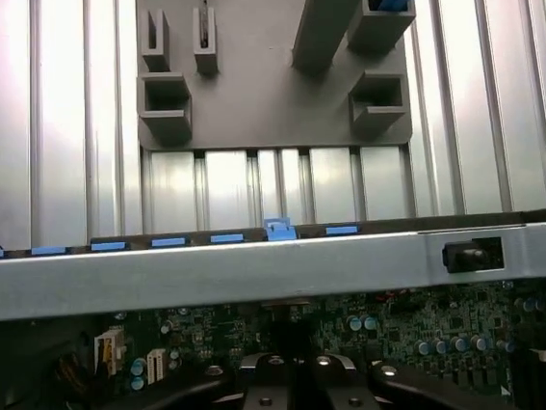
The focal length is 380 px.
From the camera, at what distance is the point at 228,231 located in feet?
0.888

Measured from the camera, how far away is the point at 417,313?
26.3 cm

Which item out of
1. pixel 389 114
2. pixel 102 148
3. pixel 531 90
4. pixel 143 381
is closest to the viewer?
pixel 143 381

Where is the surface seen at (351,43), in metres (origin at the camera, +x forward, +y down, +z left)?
(0.301, -0.126, -0.062)

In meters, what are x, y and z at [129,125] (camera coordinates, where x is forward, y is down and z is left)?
(0.289, -0.060, 0.109)

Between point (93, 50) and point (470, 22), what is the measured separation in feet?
1.018

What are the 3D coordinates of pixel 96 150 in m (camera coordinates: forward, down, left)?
(0.283, -0.040, 0.132)

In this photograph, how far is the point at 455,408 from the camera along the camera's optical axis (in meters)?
0.084

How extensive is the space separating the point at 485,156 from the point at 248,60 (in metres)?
0.204

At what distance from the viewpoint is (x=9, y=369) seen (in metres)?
0.157

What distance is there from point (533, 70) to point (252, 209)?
0.264 m

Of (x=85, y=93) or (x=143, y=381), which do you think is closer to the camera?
(x=143, y=381)

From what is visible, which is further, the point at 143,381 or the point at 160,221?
the point at 160,221

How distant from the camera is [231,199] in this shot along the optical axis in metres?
0.286

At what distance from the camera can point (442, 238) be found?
0.118m

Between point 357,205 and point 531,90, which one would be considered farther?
point 531,90

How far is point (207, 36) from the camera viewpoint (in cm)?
27.4

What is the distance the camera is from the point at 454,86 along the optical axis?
313 millimetres

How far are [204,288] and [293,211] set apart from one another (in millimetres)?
182

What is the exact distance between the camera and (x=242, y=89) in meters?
0.296

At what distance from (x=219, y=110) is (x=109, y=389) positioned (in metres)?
0.209

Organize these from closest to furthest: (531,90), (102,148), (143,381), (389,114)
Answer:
1. (143,381)
2. (389,114)
3. (102,148)
4. (531,90)

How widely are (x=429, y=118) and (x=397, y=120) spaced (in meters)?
0.050
